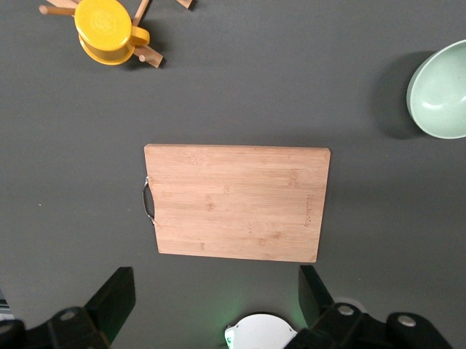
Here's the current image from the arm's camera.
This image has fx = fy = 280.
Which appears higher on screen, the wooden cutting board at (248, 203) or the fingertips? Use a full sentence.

The wooden cutting board at (248, 203) is higher in the shot.

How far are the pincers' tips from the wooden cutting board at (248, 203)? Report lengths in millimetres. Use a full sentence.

The wooden cutting board sits 372 mm from the gripper's fingertips.

